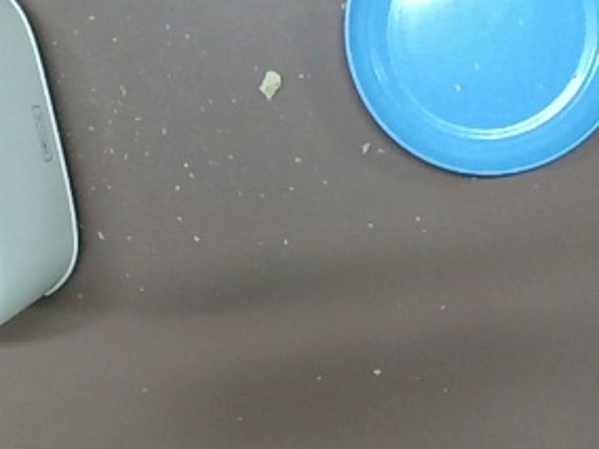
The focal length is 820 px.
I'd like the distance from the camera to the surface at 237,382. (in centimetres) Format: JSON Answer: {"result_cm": 62.3}
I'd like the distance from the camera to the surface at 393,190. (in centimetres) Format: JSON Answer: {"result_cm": 59.1}
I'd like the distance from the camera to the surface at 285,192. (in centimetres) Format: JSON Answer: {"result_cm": 59.4}
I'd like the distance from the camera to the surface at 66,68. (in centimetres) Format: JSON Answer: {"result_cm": 58.4}
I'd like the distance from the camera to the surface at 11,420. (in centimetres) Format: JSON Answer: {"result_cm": 63.8}
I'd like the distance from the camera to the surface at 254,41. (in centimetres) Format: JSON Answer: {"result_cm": 57.5}
